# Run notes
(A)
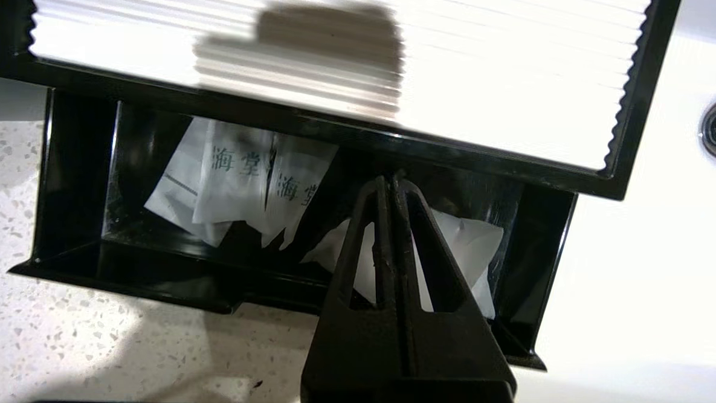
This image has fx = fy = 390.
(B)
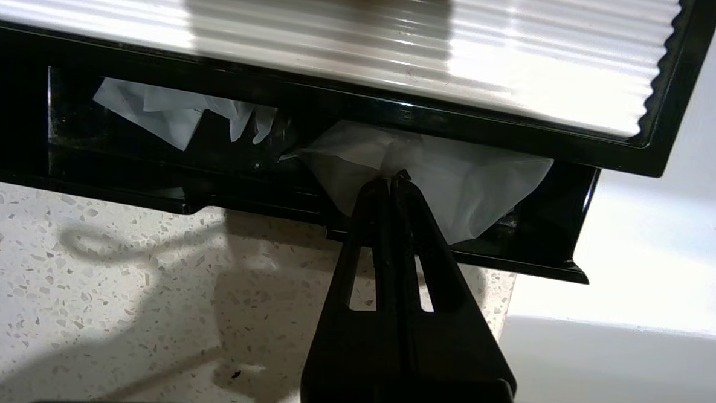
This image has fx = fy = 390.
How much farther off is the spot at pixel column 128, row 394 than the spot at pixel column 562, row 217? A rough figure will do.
Just about 6 centimetres.
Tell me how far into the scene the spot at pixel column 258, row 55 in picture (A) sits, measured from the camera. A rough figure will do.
About 13 centimetres.
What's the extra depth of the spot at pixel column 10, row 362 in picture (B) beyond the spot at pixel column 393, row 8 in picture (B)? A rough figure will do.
by 9 centimetres
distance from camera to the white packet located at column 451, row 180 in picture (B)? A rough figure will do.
About 13 centimetres.
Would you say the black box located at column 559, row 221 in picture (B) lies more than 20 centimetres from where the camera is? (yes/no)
No.
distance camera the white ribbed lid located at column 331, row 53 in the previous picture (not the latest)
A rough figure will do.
The camera is 13 centimetres from the white ribbed lid located at column 331, row 53 in the previous picture (not the latest).
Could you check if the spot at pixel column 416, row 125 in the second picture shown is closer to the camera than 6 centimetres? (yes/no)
No.
